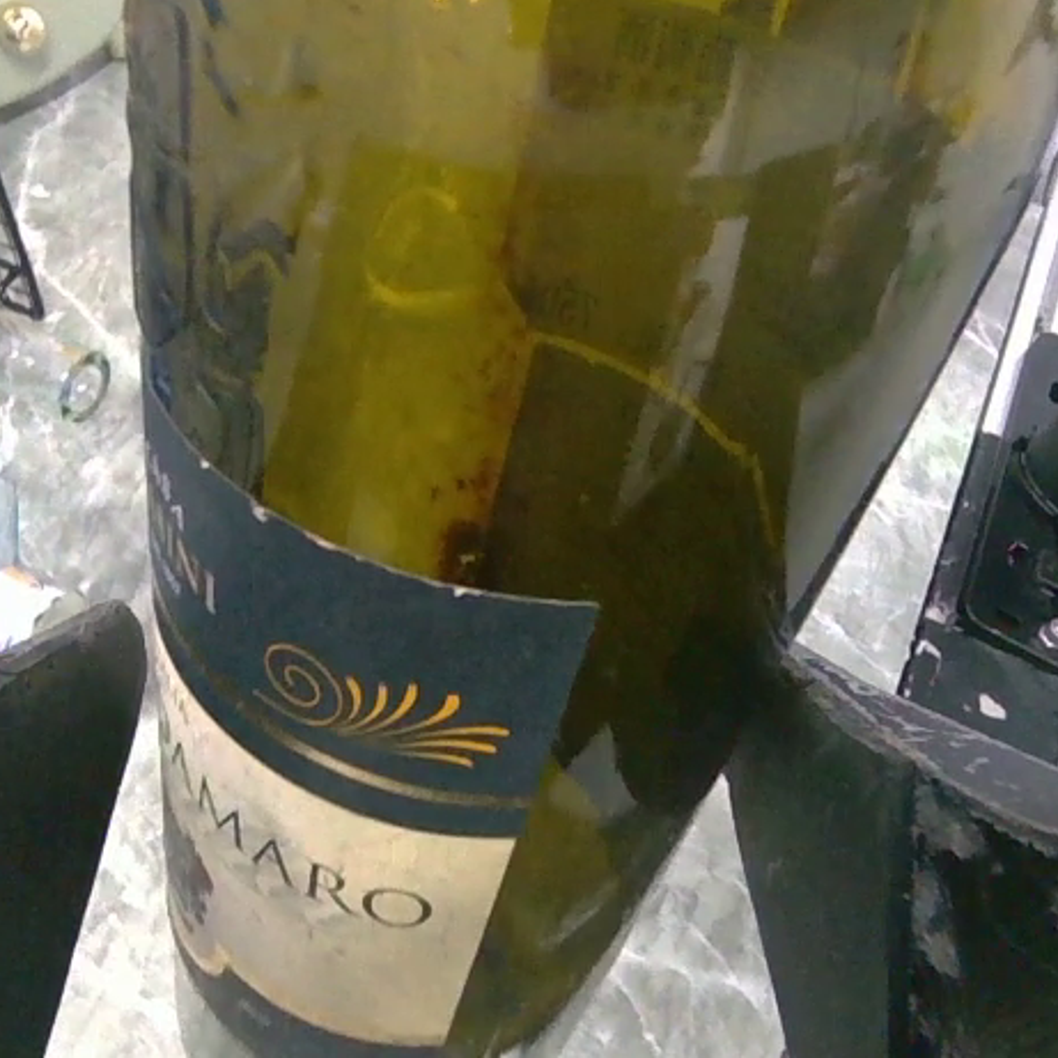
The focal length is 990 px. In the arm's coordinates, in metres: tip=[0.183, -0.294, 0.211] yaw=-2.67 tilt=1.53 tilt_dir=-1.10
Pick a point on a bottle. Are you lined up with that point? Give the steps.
Bottle: pixel (577, 207)
Where the gripper would land if lowered straight down: (362, 948)
Gap right in the image ~ 0.003 m
Gap up in the image ~ -0.017 m (as if seen from straight overhead; perspective puts the point's pixel above the landing spot)
Image right, in the arm's axes = (cos(yaw), sin(yaw)) = (cos(-2.67), sin(-2.67)) = (-0.891, -0.454)
Image up, in the arm's axes = (-sin(yaw), cos(yaw)) = (0.454, -0.891)
Move = gap right * image right + gap up * image up = 0.003 * (-0.891, -0.454) + (-0.017) * (0.454, -0.891) = (-0.010, 0.014) m
New position = tip + move = (0.183, -0.294) + (-0.010, 0.014) = (0.173, -0.280) m
Length of the move = sqrt((-0.010)**2 + 0.014**2) = 0.017 m
Lined up (within 0.02 m)? 0.017 < 0.02, so yes
